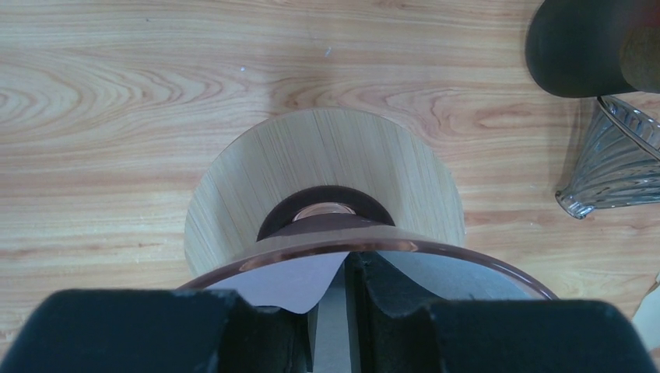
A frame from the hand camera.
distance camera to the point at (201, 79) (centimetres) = 24.6
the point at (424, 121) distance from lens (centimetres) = 27.7
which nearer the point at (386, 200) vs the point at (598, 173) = point at (386, 200)
